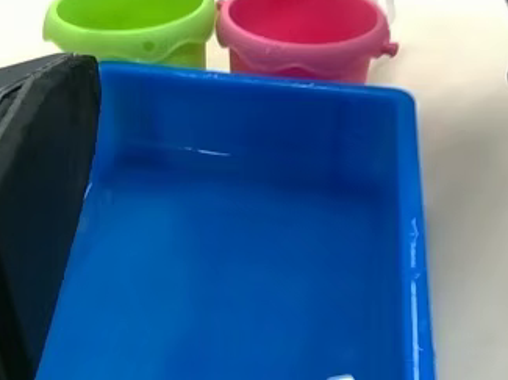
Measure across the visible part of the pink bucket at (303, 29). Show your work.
True size ≈ 11.1 cm
Opposite edges: (217, 22), (388, 37)
Size in the image = √((388 - 217)² + (37 - 22)²) = 172 px
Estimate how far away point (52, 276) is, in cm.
7.4
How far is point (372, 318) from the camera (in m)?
0.28
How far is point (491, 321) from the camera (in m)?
0.29
